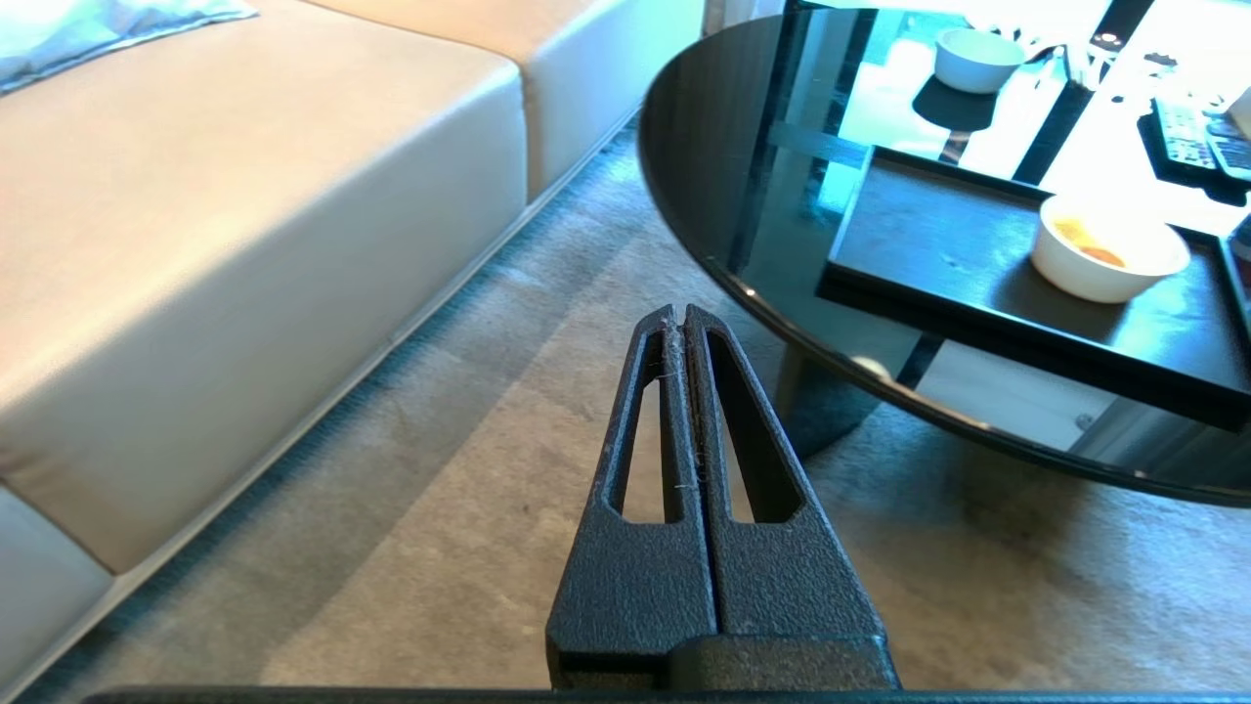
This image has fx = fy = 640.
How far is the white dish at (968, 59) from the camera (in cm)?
80.8
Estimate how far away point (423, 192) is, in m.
0.816
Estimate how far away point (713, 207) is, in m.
0.647
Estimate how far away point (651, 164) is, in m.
0.692
